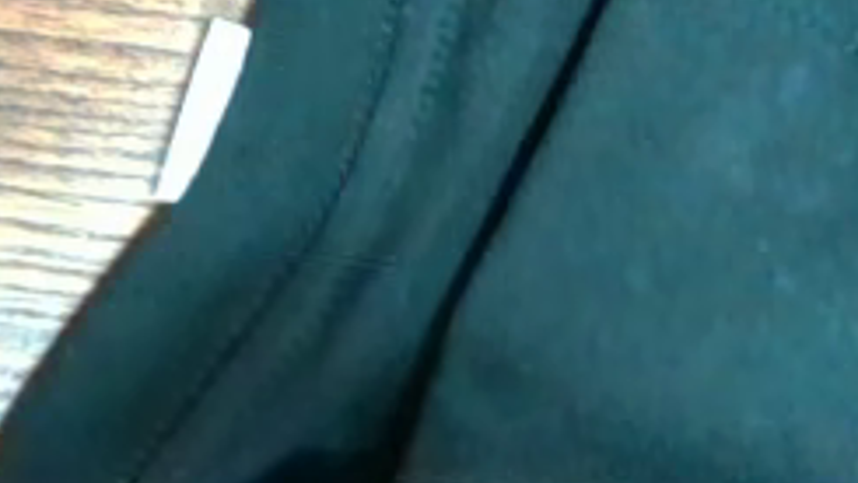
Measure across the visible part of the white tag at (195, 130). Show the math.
True size: about 2.6 cm
Edge pixels: (173, 199), (232, 23)
Size in pixels = sqrt((232 - 173)^2 + (199 - 23)^2) = 186 px
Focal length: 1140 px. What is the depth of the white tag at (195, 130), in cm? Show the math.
Depth = focal length * true size / size in pixels = 1140 * 2.6 / 186 = 15.9 cm
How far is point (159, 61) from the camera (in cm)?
15.3
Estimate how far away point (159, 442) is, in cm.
16.8
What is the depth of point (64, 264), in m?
0.16
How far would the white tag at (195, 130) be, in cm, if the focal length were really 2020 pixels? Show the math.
Depth = focal length * true size / size in pixels = 2020 * 2.6 / 186 = 28.2 cm
